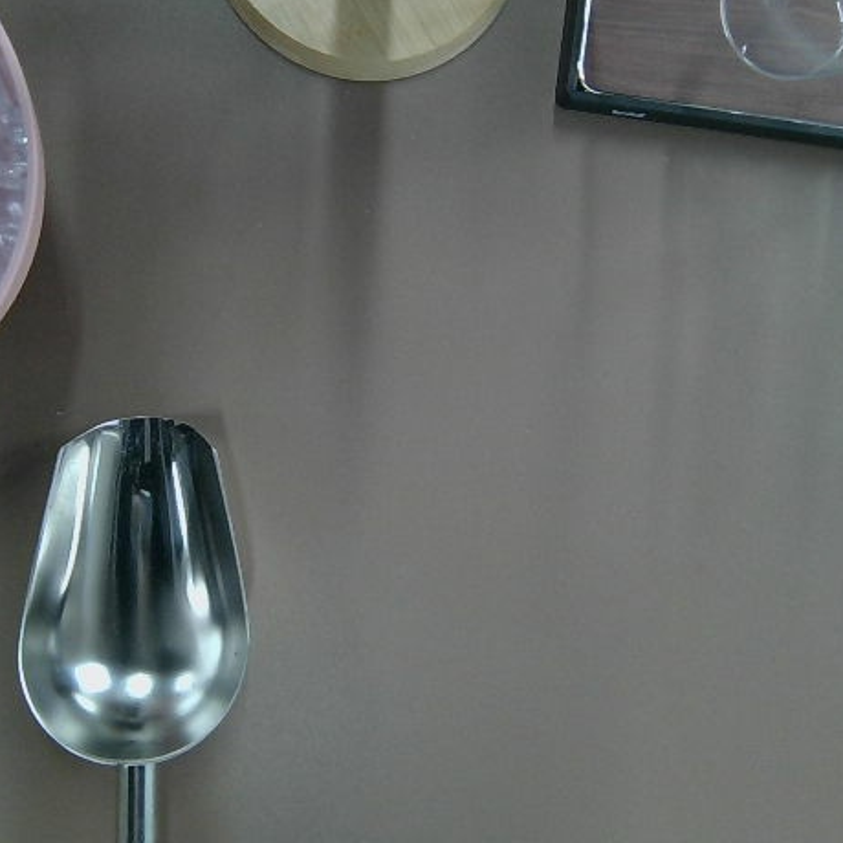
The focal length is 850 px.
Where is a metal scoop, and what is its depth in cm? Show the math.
Location: (132, 585)
Edge pixels: (22, 621), (248, 638)
Span in pixels = sqrt((248 - 22)^2 + (638 - 621)^2) = 227 px
Physical span ≈ 9.7 cm
Distance from the camera = focal length * physical span / span in pixels = 850 * 9.7 / 227 = 36.3 cm
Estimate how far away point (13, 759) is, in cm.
40.0
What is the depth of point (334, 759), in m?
0.414
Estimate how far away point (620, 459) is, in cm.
41.7
